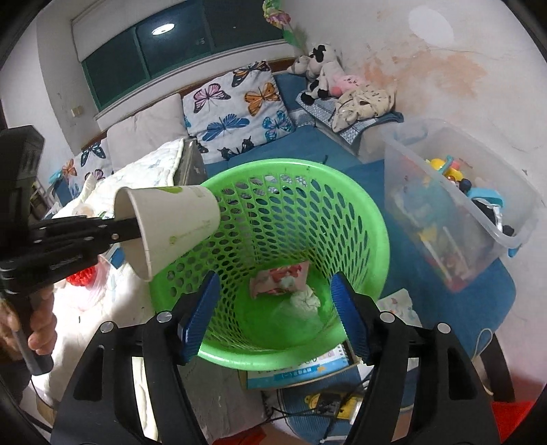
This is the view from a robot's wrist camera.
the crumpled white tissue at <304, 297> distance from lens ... 36 cm
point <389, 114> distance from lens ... 69 cm
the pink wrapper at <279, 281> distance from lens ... 38 cm
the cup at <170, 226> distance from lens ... 14 cm
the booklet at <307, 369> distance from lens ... 30 cm
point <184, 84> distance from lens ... 149 cm
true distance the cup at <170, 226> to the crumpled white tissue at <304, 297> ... 29 cm
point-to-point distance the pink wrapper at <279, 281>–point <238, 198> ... 17 cm
